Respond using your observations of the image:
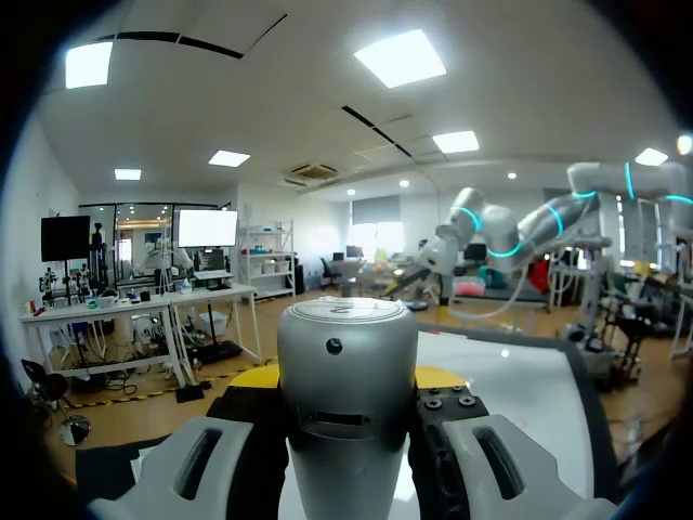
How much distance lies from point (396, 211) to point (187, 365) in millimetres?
5157

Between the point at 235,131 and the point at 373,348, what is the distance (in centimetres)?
324.1

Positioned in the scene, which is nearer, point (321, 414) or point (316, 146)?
point (321, 414)

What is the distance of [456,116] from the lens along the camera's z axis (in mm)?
2063

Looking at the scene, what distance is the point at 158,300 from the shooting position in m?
1.238

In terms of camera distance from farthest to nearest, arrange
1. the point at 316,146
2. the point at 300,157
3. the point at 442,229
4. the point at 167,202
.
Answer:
the point at 167,202 > the point at 300,157 > the point at 316,146 > the point at 442,229

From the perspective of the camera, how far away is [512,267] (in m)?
0.527

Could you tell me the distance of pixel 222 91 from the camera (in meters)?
1.459

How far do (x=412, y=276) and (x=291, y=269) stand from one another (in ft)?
15.797

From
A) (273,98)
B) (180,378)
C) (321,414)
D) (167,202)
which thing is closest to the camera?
(321,414)

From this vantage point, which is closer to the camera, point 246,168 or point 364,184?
point 246,168

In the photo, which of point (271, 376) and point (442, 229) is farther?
point (442, 229)

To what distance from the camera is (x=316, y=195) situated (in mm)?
5555

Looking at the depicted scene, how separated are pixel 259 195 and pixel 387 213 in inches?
121.57

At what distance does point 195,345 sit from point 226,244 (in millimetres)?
1231

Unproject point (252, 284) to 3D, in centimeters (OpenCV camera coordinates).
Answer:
(-213.2, 35.5, 462.2)

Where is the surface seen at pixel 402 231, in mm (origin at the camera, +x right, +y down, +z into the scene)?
(1210, -879, 5376)

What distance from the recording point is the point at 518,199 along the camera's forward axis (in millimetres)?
3865

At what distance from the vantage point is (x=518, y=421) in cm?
26.2

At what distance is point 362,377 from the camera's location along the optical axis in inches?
2.55

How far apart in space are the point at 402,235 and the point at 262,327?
3801 mm

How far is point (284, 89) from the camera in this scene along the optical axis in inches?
65.11

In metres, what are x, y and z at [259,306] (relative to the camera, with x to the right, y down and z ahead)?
(-1.790, 0.739, 4.157)
